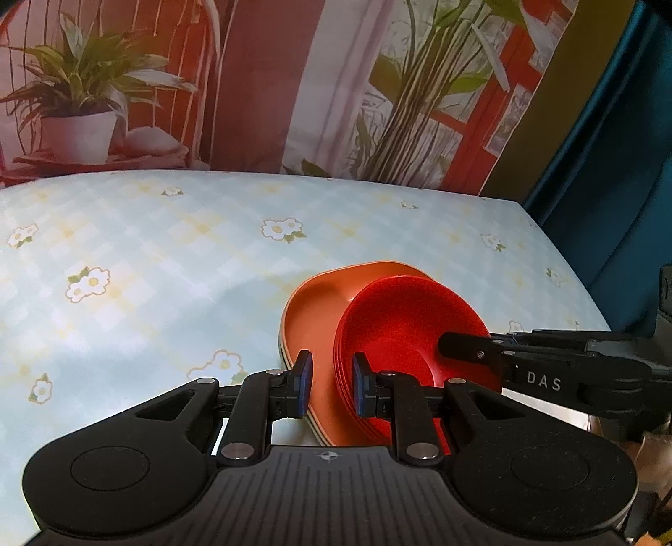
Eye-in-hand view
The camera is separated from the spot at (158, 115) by 339 mm.
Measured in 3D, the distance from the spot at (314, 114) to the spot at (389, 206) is 167 mm.
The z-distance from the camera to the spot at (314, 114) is 398 mm.
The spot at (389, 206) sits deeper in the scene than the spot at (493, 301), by 72 mm.
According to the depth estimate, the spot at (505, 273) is 374 mm from the camera.
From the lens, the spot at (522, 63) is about 343 mm away.
